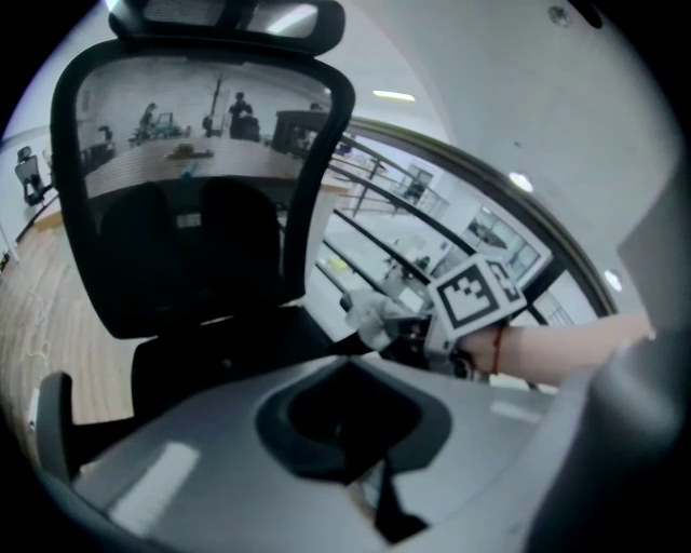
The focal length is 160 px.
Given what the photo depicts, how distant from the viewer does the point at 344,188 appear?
491mm

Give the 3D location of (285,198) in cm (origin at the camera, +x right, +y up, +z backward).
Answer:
(-10.0, 13.2, -24.8)

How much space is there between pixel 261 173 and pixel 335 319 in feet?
2.671

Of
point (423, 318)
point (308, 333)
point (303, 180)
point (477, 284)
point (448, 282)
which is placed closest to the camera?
point (477, 284)

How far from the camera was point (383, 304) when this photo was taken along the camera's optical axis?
0.288 m

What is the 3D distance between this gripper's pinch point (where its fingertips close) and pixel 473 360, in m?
0.148

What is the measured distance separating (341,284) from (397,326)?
63.5cm

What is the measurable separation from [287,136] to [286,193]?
93mm

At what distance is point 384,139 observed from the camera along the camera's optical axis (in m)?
0.467

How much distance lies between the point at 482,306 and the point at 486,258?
4.7 cm

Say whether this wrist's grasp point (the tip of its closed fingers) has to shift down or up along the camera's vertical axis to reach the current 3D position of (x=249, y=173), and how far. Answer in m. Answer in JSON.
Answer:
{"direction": "up", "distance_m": 0.206}

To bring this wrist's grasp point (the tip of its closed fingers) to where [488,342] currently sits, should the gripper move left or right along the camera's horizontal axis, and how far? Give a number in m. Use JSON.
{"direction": "right", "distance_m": 0.138}

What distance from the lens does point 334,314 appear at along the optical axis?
93.3cm

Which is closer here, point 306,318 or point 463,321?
point 463,321

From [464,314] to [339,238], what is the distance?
1710 millimetres

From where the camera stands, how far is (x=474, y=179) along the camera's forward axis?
1.144 feet

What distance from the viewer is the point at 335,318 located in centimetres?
91.9

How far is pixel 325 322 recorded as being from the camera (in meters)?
0.879

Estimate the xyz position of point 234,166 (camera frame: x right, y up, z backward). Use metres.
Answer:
(-0.157, 0.157, -0.179)

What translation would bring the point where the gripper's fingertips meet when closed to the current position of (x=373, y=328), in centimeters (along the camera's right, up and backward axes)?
(4.3, -4.3, -18.1)

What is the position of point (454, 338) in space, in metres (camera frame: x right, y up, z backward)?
(0.105, -0.060, -0.136)

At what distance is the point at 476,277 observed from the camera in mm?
132

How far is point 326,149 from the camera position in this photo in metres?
0.246

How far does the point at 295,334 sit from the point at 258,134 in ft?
1.341

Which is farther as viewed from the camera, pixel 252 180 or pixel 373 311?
pixel 373 311

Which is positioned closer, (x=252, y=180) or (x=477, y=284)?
(x=477, y=284)

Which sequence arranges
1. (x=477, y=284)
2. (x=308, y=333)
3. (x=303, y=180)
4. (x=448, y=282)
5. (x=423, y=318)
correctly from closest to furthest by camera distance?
1. (x=477, y=284)
2. (x=448, y=282)
3. (x=423, y=318)
4. (x=303, y=180)
5. (x=308, y=333)
